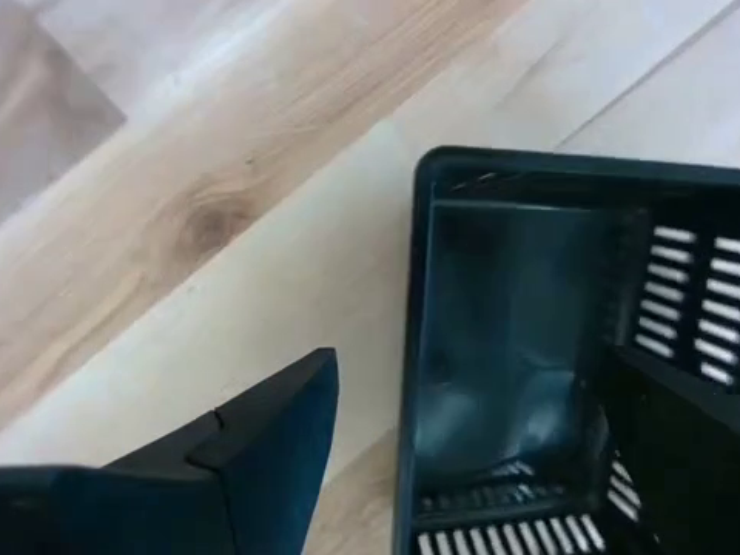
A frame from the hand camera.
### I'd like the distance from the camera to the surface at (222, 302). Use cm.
16.7 centimeters

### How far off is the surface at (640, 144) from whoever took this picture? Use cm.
17.4 centimeters

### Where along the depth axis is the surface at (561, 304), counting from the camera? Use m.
0.183 meters

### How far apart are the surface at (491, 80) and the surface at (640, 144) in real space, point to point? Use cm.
6.3 centimeters

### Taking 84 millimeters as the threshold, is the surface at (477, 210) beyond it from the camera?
Yes

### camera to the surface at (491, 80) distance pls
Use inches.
6.4 inches

